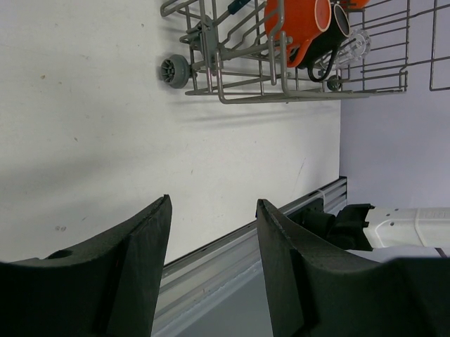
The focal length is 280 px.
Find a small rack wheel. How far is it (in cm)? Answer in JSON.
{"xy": [176, 68], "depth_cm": 28.9}
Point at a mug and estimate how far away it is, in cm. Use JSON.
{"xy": [328, 41], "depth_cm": 38.9}
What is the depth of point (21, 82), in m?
0.220
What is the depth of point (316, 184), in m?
0.668
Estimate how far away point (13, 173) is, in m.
0.222
